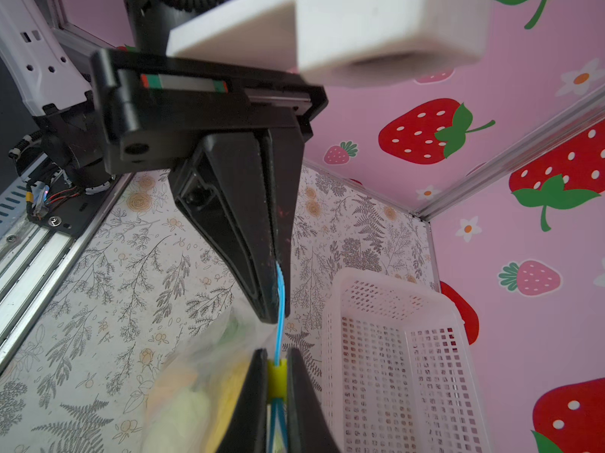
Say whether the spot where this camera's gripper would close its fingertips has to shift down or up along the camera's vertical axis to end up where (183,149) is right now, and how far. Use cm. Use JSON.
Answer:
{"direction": "up", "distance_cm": 7.6}

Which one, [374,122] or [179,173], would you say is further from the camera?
[374,122]

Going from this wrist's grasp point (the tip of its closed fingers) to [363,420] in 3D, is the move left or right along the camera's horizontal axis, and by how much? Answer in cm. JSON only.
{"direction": "right", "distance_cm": 10.8}

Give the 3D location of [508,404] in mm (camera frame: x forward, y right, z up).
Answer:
(499, 362, -296)

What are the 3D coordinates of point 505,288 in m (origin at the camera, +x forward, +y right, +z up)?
(0.569, 0.410, -0.117)

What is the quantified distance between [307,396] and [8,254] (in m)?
0.461

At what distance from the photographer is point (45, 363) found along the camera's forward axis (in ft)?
0.930

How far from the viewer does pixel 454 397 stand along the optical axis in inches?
17.90

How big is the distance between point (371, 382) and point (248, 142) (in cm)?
49.1

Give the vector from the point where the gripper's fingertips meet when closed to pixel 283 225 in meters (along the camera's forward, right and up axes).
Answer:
(0.014, 0.002, 0.049)

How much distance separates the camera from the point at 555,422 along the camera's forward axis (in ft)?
1.459

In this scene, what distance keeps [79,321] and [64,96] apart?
0.267 meters

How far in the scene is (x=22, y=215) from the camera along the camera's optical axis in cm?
32.6

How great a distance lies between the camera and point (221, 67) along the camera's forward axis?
3.64 inches

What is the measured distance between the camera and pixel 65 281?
1.066ft

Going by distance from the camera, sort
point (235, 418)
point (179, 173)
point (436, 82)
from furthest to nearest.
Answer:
point (436, 82) > point (179, 173) > point (235, 418)

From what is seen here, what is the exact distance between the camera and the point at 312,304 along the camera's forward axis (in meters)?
0.489

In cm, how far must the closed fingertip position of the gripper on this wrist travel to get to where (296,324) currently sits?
37.9

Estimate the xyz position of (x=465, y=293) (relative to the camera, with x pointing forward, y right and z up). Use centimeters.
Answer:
(63.5, 37.3, -14.5)

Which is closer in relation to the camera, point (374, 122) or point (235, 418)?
point (235, 418)

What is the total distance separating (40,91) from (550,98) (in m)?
0.816

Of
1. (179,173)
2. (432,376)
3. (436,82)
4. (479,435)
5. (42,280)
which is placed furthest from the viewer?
(436,82)

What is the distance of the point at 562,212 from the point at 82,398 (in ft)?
2.685

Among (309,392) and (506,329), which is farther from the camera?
(506,329)

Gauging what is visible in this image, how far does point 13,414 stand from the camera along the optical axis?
0.841 feet

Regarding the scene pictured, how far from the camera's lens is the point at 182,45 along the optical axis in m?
0.078
